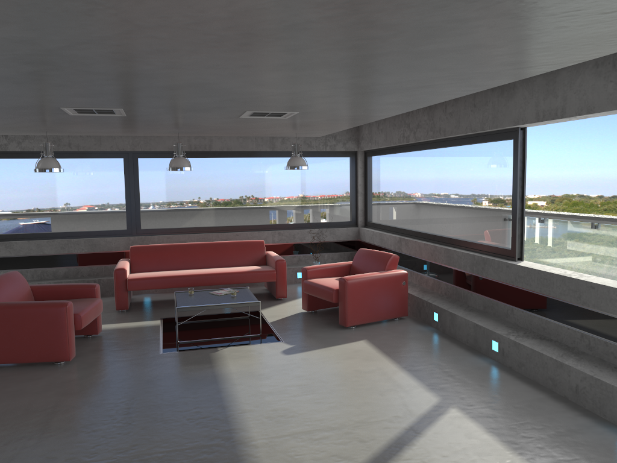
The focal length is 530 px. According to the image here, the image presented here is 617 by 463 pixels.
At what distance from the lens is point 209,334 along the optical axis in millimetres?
6741

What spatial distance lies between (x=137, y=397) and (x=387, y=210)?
5.96 metres

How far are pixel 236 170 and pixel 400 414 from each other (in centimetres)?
650

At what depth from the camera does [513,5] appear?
2262 millimetres

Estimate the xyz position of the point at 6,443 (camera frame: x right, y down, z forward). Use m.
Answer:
(-2.25, 1.58, 3.98)

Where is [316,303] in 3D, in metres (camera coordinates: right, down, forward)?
(0.12, 1.04, 7.72)

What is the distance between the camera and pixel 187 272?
821 centimetres

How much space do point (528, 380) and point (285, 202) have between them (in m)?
6.08

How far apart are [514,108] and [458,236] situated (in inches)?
82.2

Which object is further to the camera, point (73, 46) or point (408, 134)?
point (408, 134)

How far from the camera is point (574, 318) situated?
503cm

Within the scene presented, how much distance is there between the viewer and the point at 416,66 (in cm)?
347

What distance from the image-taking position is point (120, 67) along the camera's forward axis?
335cm

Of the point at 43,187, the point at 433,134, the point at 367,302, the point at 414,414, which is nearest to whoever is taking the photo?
the point at 414,414

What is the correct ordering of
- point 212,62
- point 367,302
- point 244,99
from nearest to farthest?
1. point 212,62
2. point 244,99
3. point 367,302

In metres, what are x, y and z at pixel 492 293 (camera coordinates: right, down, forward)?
(2.17, 0.73, 6.29)

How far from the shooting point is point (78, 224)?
930 cm

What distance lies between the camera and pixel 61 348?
5633mm

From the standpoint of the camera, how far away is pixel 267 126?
7.26 m

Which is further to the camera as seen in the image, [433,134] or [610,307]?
[433,134]

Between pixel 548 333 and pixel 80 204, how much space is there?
7.62m

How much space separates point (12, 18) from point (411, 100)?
3.52 m

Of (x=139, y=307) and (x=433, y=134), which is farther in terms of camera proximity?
(x=139, y=307)
